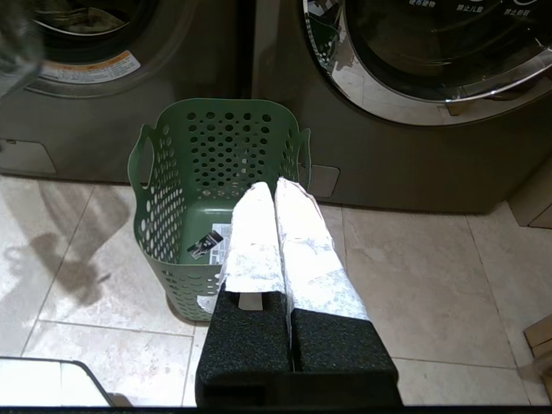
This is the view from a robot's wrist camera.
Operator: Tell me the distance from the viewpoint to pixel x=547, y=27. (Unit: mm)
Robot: roughly 637 mm
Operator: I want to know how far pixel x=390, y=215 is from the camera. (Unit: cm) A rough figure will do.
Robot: roughly 103 cm
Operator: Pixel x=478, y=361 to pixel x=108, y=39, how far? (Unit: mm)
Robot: roughly 999 mm
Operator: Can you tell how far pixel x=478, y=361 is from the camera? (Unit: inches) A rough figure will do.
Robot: roughly 32 in
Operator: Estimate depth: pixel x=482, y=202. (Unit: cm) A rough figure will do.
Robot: roughly 100 cm
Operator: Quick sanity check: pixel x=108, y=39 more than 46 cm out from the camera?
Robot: yes
